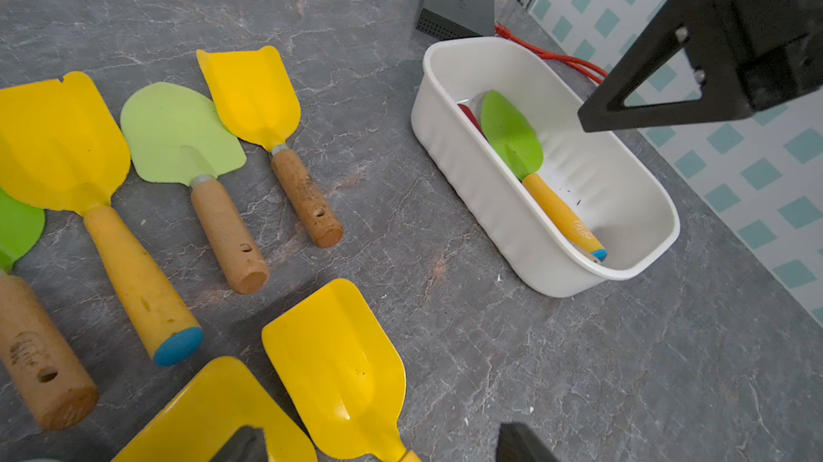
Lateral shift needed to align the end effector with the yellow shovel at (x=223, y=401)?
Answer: left by 3.0 inches
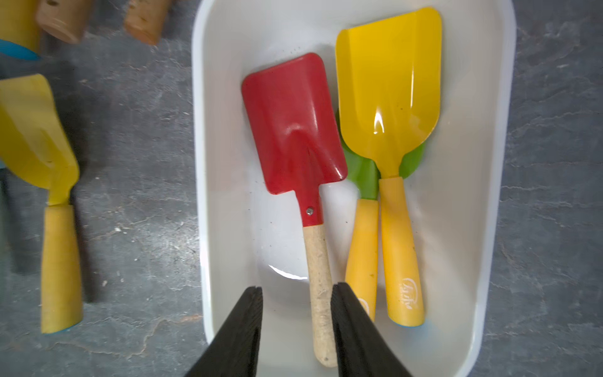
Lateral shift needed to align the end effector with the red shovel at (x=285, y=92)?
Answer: left by 0.4 inches
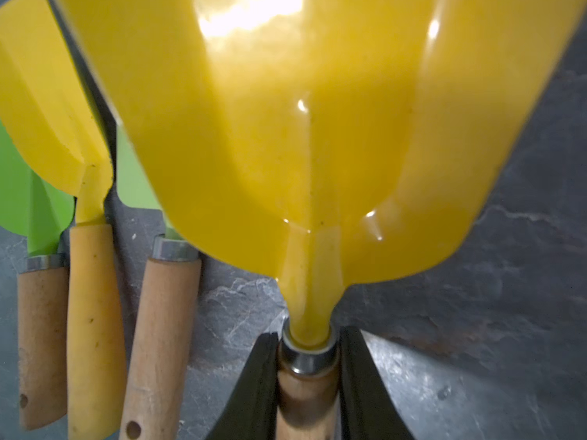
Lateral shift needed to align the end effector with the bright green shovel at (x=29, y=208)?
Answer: left by 6.8 inches
